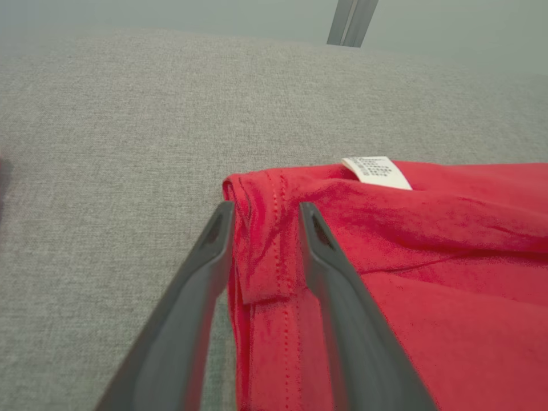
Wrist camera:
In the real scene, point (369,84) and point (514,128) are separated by 130 mm, point to point.
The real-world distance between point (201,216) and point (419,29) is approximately 682 mm.
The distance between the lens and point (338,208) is 124 mm.
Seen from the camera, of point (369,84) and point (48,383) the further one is point (369,84).
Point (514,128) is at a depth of 245 mm.
